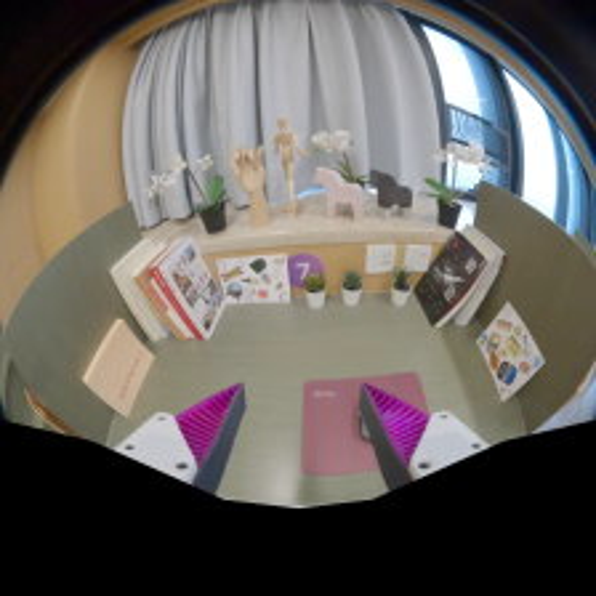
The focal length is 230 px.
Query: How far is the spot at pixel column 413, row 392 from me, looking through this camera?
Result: 42.8cm
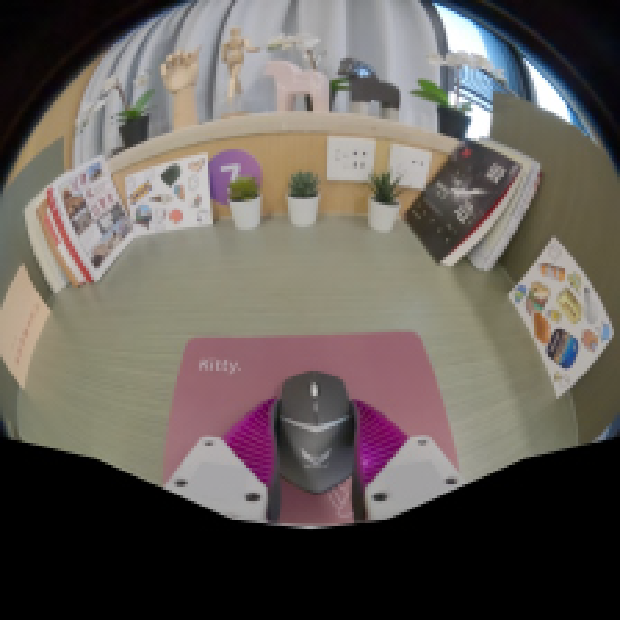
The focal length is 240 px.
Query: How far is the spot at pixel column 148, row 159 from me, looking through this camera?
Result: 33.1cm
